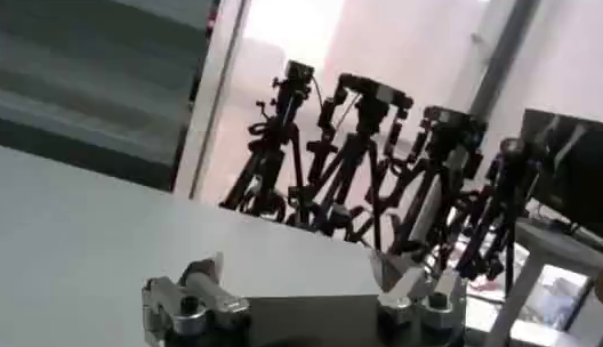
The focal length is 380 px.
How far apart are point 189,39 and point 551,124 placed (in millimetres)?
1387

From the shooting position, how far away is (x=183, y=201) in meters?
0.570

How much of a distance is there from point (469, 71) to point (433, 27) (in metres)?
0.249

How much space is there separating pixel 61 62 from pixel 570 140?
1.798 m

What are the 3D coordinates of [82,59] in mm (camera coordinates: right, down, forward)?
(-735, -381, 1253)

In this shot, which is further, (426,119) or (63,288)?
(426,119)

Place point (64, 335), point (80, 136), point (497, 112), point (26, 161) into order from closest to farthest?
point (64, 335) → point (26, 161) → point (80, 136) → point (497, 112)

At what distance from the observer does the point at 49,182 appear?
19.01 inches

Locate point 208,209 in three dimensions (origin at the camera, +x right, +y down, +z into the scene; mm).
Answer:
(-143, 55, 574)

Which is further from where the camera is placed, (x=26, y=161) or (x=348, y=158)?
(x=348, y=158)

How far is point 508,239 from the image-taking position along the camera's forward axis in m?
1.222

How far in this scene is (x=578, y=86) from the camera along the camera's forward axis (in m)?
1.684

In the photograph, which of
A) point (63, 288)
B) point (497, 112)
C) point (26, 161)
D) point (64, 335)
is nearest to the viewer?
point (64, 335)

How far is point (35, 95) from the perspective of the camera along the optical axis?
125.5 cm

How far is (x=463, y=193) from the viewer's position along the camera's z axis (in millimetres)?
1144

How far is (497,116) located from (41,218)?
172.4 centimetres

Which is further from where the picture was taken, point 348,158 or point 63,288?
point 348,158

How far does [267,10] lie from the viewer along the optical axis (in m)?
1.423

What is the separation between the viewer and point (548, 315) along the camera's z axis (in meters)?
1.772

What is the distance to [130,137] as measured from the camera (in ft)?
3.326

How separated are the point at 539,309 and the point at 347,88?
1475 mm

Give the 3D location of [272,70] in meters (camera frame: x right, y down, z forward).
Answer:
(-0.114, -0.399, 1.474)

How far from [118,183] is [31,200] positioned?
0.133 metres
